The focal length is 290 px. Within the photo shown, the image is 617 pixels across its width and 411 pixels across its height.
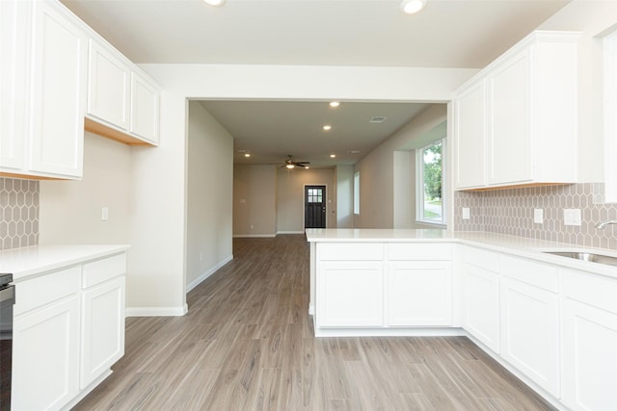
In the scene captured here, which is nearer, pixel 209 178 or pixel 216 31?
pixel 216 31

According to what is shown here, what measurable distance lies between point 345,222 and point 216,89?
8.55m

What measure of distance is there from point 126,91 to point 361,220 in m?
7.48

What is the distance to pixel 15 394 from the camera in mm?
1241

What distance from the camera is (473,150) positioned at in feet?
8.89

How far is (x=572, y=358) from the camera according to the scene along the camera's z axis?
148 cm

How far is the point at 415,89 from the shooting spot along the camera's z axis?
313 cm

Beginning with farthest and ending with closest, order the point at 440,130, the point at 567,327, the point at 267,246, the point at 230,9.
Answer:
the point at 267,246 → the point at 440,130 → the point at 230,9 → the point at 567,327

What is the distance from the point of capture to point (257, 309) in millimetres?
3262

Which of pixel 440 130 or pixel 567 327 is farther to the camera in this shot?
pixel 440 130

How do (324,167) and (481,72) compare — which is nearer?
(481,72)

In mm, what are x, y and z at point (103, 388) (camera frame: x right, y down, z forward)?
(-1304, 1166, 1830)

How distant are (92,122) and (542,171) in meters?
3.29

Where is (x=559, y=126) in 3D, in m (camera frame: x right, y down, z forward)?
(1.77, -0.56, 2.02)

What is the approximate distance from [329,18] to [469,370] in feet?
9.32

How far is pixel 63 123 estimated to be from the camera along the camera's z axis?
5.88 ft

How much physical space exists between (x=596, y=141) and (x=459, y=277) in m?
1.36

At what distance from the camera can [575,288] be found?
147 centimetres

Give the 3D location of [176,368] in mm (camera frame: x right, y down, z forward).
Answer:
(-945, 1170, 2064)

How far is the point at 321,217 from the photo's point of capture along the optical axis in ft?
37.6

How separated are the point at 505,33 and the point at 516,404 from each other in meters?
2.84

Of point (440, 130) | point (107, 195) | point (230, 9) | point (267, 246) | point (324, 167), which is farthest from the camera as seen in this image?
point (324, 167)

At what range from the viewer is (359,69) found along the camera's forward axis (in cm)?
310
